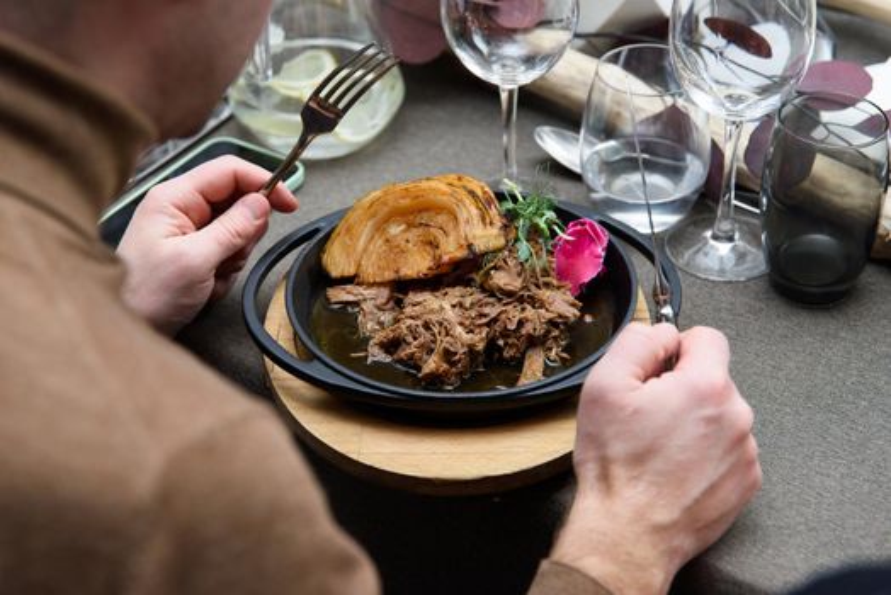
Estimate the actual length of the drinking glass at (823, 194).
Somewhere around 0.12 metres.
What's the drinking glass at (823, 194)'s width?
The drinking glass at (823, 194): about 0.07 metres.
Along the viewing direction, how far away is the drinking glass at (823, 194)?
Roughly 1.13 metres.
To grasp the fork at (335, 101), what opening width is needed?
roughly 0.02 metres
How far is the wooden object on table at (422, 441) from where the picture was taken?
The camera is 1.03 metres from the wooden object on table at (422, 441).
